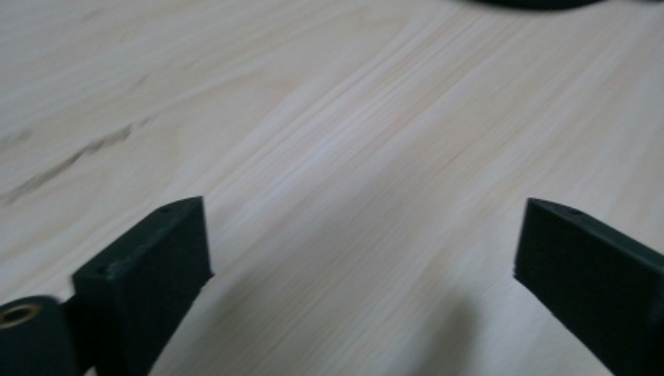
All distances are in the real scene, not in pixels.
**Question:** how far away is point 639,24 from point 494,226
**Answer:** Around 17.8 centimeters

**Question:** At what distance from the camera does point 52,234 appear?
**Answer:** Around 11.5 centimeters

**Question:** What's the distance to point 163,281 from the camera position?
**Answer:** Around 6.8 centimeters

